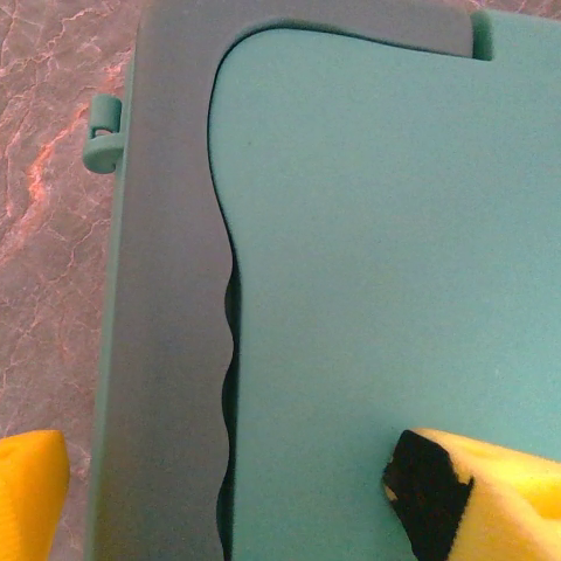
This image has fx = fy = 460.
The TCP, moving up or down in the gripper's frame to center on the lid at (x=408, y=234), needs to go 39 millimetres up.
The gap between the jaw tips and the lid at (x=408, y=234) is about 58 millimetres.
